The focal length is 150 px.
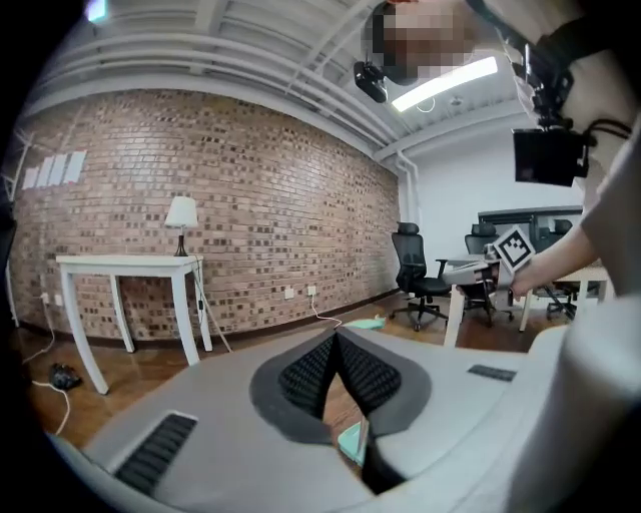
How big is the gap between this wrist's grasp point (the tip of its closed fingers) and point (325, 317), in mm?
1665

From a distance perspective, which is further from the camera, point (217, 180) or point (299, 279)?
point (299, 279)

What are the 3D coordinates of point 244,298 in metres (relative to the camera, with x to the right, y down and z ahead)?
(-0.690, 0.379, 1.162)

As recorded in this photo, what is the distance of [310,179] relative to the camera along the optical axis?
1.530 metres

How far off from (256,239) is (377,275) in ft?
5.726

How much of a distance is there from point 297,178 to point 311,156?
0.362 m

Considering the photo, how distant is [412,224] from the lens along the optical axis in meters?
1.708

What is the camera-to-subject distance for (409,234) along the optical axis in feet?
5.538

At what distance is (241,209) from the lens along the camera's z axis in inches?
45.03

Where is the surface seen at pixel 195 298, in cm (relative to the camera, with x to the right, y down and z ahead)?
(-100.6, 34.4, 92.5)

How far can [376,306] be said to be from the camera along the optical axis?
199.0cm

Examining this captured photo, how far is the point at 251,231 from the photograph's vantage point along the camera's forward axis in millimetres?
1203

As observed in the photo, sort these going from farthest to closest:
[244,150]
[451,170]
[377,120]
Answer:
[451,170] → [377,120] → [244,150]

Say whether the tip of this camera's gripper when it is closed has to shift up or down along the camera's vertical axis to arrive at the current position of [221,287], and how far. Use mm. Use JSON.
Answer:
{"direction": "down", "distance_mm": 216}

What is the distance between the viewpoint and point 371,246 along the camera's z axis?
2123mm

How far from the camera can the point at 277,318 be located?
52.35 inches

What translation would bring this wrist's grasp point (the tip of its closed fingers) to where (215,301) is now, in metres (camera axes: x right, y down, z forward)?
(-0.891, 0.328, 0.910)

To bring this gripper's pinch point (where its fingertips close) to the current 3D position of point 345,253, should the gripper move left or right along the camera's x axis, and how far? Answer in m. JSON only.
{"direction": "right", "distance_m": 0.222}

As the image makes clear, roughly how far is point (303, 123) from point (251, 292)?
75.58 inches

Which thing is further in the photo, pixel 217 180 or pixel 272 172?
pixel 272 172

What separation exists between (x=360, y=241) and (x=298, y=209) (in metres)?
0.937

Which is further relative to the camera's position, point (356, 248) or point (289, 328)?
point (356, 248)

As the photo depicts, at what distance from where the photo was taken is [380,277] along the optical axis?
2.270 meters

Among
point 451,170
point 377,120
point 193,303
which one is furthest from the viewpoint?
point 451,170

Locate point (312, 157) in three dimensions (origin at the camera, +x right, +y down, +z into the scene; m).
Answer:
(-0.150, -1.087, 1.538)

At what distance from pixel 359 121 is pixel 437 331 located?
2668 mm

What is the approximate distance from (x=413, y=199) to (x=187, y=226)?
2.873 metres
